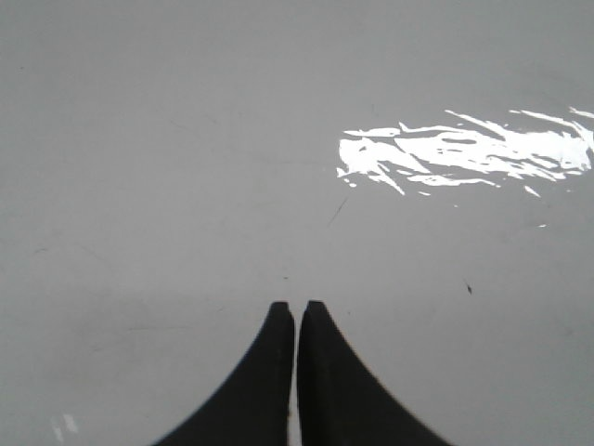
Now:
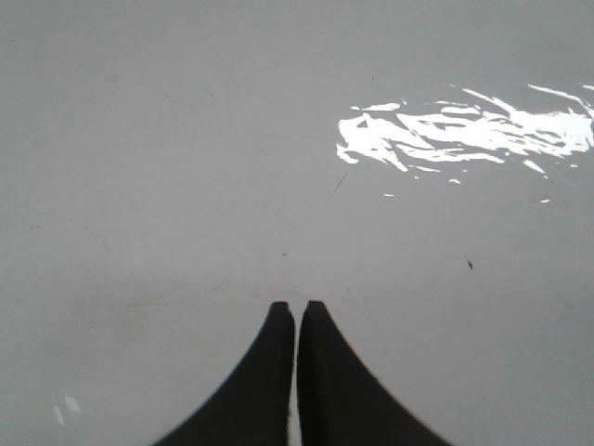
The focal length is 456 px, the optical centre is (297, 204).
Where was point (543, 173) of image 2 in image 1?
[539, 197]
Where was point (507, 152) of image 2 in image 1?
[504, 177]
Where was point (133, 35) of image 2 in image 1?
[137, 61]
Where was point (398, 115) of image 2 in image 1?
[397, 140]
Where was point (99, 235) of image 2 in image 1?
[102, 258]
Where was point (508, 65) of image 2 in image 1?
[504, 92]
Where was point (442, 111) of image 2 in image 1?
[440, 137]
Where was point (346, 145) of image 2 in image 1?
[346, 169]
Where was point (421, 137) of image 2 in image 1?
[420, 161]
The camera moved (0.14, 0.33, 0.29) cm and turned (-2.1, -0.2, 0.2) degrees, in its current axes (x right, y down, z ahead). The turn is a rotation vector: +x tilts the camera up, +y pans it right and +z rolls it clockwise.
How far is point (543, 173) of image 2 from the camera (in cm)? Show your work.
Match in image 1: (539, 197)
Lens distortion: small
Without the rotation = (539, 197) rotated by (2.1, 0.2, -0.2) degrees = (541, 179)
Shift in y = 179 - 173 = 6 px, too small to triangulate
Depth ~ 21.9 cm
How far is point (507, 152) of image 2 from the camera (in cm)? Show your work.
Match in image 1: (504, 177)
Lens distortion: small
Without the rotation = (504, 177) rotated by (2.1, 0.2, -0.2) degrees = (506, 159)
Shift in y = 159 - 152 = 7 px, too small to triangulate
Depth ~ 22.3 cm
